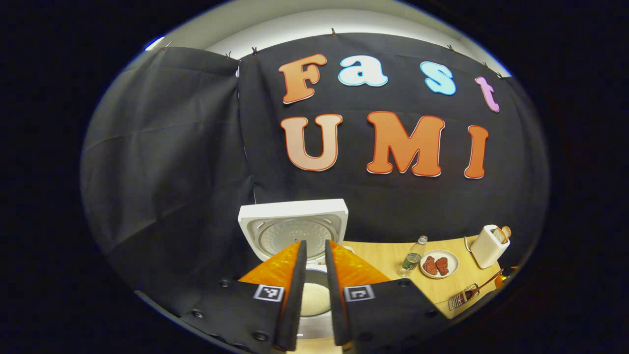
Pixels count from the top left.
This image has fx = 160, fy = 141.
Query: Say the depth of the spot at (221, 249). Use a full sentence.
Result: The spot at (221, 249) has a depth from the camera of 27.7 inches.
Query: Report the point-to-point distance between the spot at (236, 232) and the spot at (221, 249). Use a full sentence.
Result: Between the spot at (236, 232) and the spot at (221, 249), the distance is 6.7 inches.
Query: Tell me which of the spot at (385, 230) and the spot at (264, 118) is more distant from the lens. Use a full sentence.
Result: Of the spot at (385, 230) and the spot at (264, 118), the one sitting further away is the spot at (264, 118).
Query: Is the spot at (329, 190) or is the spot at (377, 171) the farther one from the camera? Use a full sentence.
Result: Given the spot at (329, 190) and the spot at (377, 171), the farther one from the lens is the spot at (329, 190).
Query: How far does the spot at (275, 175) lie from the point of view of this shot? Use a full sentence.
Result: The image puts the spot at (275, 175) at a depth of 37.8 inches.
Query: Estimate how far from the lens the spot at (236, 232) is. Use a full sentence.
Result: Measured from the camera, the spot at (236, 232) is 33.4 inches away.
